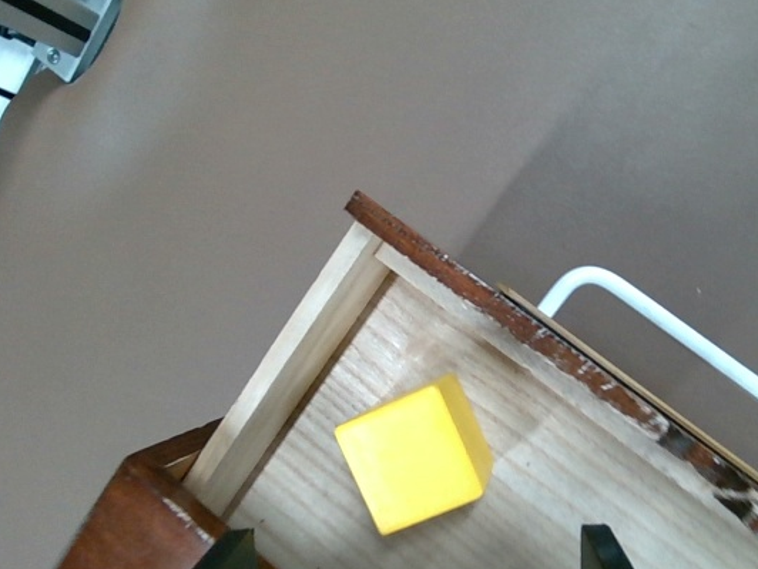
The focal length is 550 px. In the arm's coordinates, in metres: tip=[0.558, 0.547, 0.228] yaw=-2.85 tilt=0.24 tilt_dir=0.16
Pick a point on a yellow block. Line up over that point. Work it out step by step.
Yellow block: pixel (418, 455)
Going straight down, the gripper lands at: (457, 477)
Gap right in the picture ≈ -0.015 m
Gap up in the picture ≈ 0.008 m
Picture right, in the arm's axes = (cos(yaw), sin(yaw)) = (cos(-2.85), sin(-2.85)) = (-0.958, -0.287)
Picture up, in the arm's axes = (-sin(yaw), cos(yaw)) = (0.287, -0.958)
Move = gap right · picture right + gap up · picture up = -0.015 · (-0.958, -0.287) + 0.008 · (0.287, -0.958) = (0.017, -0.003) m
Target = tip + move = (0.558, 0.547) + (0.017, -0.003) = (0.575, 0.544) m
Length of the move = √(0.017² + (-0.003)²) = 0.017 m
Already lined up (within 0.02 m)? 0.017 < 0.02, so yes
